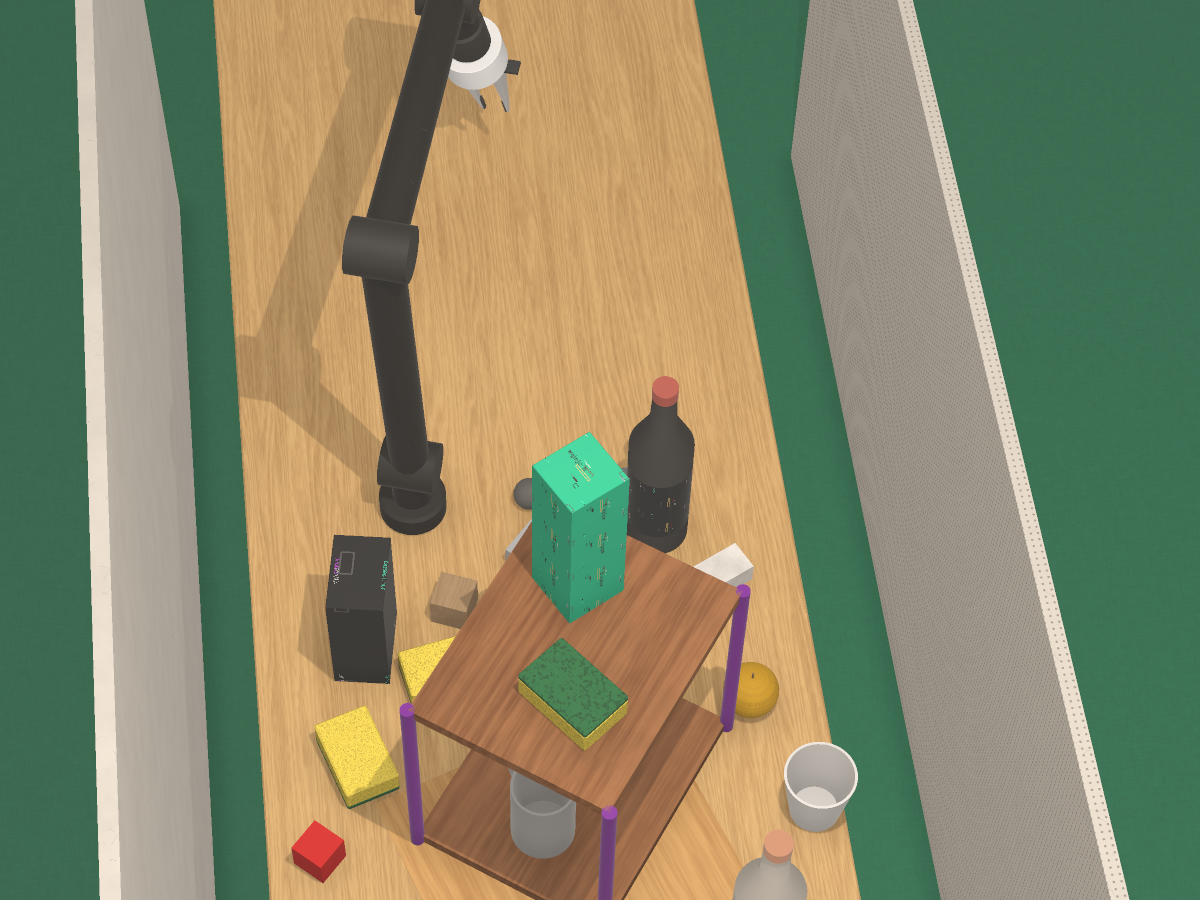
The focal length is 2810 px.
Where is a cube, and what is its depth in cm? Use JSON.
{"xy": [453, 600], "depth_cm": 326.6}
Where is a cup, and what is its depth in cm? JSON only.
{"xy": [819, 784], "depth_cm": 318.6}
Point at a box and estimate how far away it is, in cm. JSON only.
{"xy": [361, 609], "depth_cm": 311.0}
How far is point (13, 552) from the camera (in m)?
4.259
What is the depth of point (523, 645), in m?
2.930
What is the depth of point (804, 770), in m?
3.161
